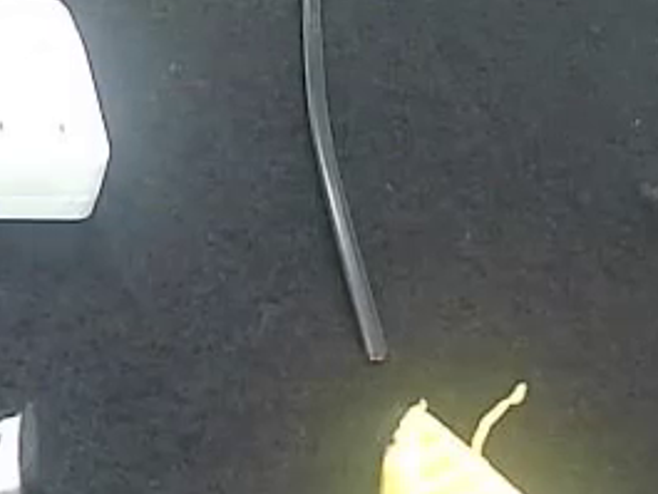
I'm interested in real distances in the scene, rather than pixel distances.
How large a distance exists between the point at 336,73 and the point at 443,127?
0.030 meters

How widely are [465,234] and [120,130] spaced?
85 millimetres

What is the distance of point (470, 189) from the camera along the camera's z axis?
284mm

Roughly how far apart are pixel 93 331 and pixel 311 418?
47 millimetres

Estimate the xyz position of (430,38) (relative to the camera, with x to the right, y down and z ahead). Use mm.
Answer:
(27, -56, 314)

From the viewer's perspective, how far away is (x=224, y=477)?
21.0 cm

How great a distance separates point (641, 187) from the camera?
0.310 meters

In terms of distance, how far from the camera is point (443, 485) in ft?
0.336

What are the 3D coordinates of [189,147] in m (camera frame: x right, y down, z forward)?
(-0.031, -0.023, 0.255)

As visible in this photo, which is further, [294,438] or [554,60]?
[554,60]

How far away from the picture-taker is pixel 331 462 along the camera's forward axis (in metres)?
0.222

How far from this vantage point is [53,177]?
0.707 ft

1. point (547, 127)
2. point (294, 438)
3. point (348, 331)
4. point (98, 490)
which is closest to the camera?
point (98, 490)

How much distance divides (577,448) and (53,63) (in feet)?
0.445

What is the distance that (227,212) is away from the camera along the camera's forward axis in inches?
9.79

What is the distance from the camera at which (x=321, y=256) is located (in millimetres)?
252

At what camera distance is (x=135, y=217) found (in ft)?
0.781

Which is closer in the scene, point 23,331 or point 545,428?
point 23,331

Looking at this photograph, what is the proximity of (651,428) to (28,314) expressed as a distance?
0.455 feet

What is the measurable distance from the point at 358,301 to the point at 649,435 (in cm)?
7.0

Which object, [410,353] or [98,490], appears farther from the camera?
[410,353]

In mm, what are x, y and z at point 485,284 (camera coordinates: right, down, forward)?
(35, 9, 268)

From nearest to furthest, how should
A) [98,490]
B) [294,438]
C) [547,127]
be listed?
[98,490], [294,438], [547,127]
